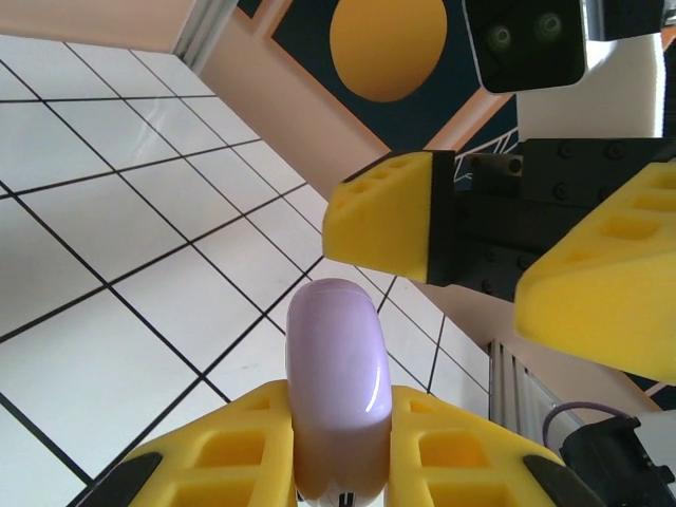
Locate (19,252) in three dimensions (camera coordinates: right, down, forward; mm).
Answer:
(-221, -2, 289)

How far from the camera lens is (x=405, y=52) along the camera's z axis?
2.039 ft

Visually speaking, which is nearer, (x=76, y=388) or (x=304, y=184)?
(x=76, y=388)

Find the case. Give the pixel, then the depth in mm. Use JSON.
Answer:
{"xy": [336, 381], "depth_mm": 73}

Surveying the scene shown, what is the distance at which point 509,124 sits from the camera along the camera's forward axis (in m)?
0.608

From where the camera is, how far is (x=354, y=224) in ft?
0.514

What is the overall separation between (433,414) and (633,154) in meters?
0.118

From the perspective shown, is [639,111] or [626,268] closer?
[626,268]

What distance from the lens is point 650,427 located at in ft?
1.207

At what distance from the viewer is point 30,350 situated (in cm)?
25.3

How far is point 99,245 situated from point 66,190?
0.062 meters

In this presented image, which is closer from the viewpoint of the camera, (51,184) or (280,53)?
(51,184)

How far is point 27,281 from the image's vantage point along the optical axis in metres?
0.279

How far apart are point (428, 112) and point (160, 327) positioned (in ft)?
1.655

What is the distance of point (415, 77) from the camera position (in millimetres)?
628

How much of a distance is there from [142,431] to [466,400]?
40.1 centimetres

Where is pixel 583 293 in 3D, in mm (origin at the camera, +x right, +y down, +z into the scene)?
(52, 8, 87)

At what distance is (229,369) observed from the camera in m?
0.337
